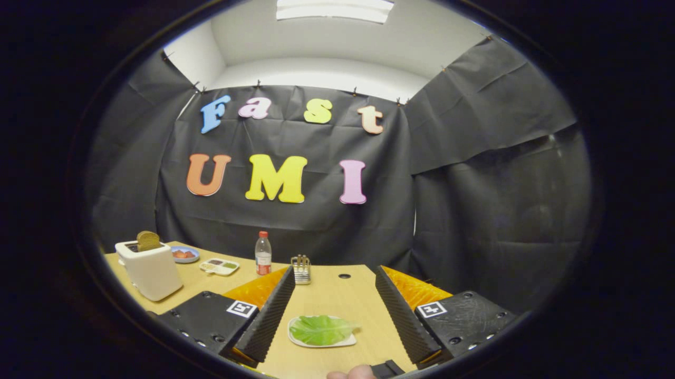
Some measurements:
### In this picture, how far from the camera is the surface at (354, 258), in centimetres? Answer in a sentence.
It's about 100.7 centimetres away.

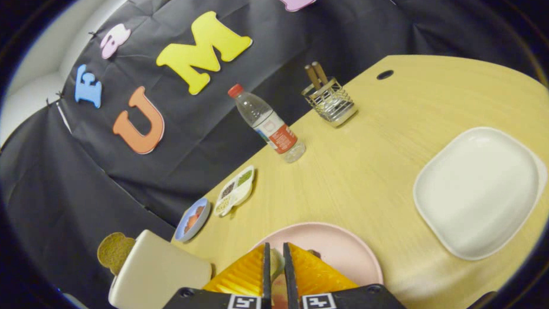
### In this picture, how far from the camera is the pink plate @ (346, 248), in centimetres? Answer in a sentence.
It's about 16.9 centimetres away.

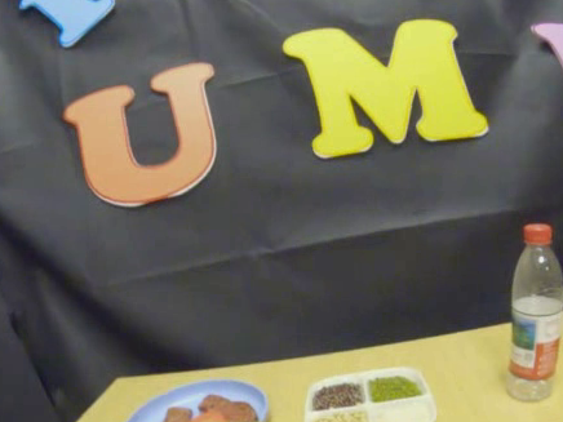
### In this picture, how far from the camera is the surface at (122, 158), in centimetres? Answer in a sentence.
It's about 80.0 centimetres away.

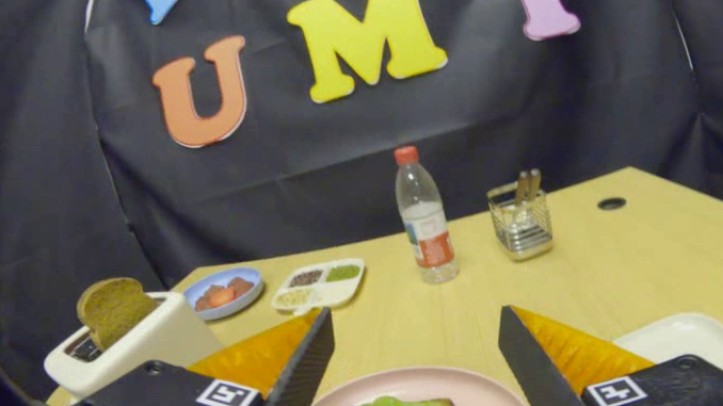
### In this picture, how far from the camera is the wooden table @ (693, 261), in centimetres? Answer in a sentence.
It's about 27.4 centimetres away.

